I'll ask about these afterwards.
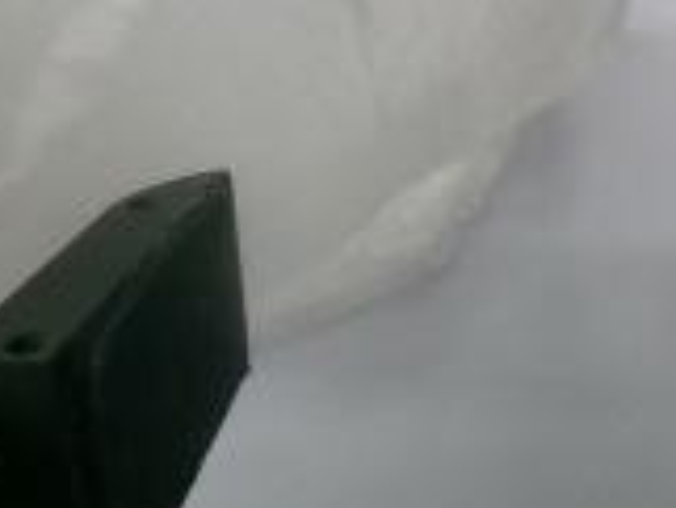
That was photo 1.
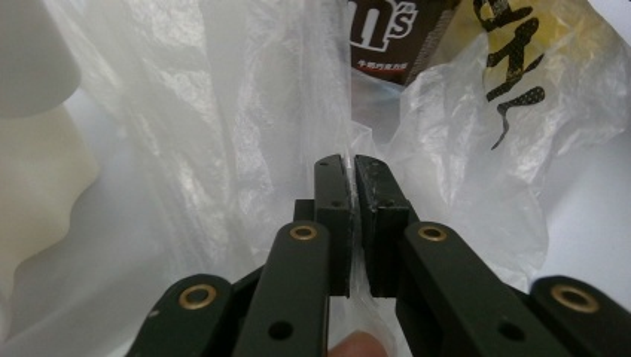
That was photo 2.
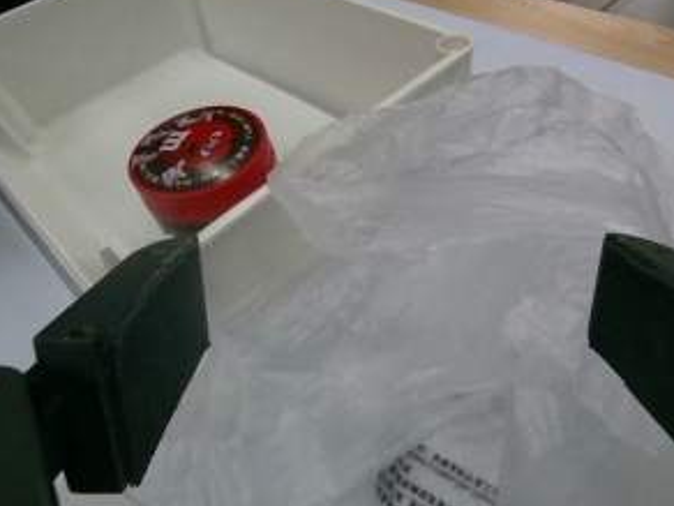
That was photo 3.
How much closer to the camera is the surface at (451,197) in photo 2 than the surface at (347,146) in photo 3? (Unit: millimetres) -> 83
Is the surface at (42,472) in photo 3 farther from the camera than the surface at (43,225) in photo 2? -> No.
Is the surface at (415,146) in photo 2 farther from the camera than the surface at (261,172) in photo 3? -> No.
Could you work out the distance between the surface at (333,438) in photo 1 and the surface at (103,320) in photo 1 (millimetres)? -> 86
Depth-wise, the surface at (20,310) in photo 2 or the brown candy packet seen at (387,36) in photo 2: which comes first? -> surface at (20,310) in photo 2
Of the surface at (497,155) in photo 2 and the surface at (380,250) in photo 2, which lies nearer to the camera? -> surface at (380,250) in photo 2
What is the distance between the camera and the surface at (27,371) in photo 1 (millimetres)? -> 71
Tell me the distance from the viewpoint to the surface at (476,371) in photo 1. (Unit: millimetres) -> 157
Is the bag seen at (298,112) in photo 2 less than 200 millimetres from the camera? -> Yes.
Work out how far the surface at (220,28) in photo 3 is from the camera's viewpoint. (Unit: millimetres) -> 413
